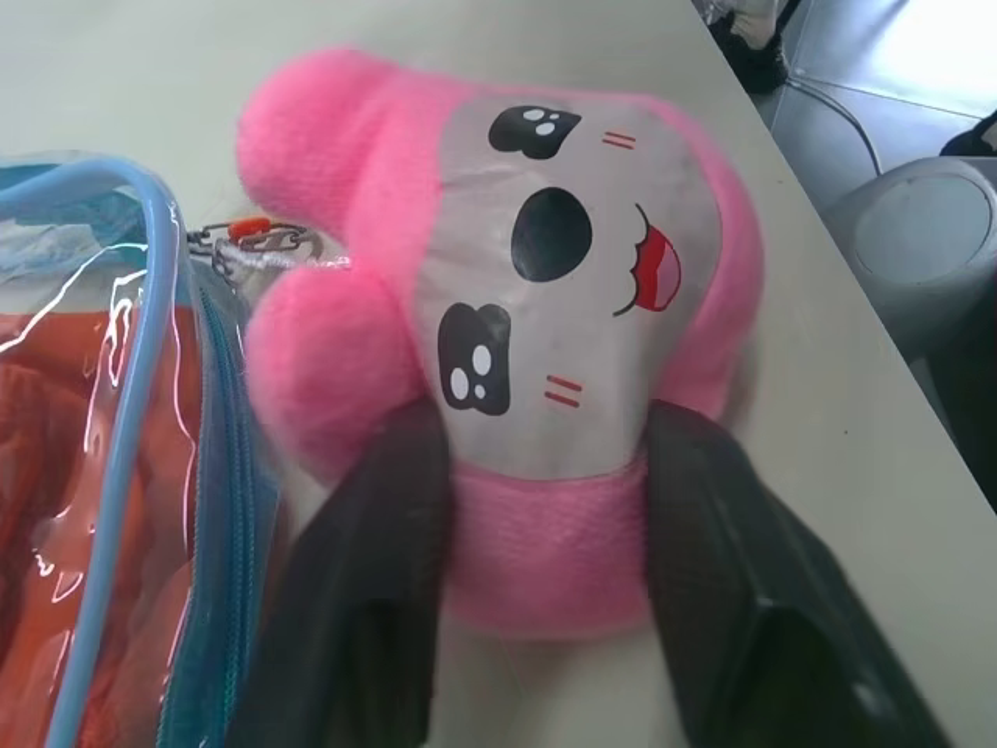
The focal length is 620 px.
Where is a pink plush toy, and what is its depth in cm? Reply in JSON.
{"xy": [555, 245], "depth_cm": 8.9}
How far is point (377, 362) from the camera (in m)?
0.091
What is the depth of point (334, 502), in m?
0.070
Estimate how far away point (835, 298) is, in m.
0.171
